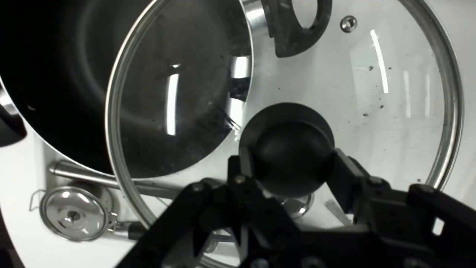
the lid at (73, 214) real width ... 11.1 centimetres
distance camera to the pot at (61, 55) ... 35.9 centimetres
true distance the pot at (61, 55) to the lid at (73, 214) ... 25.6 centimetres
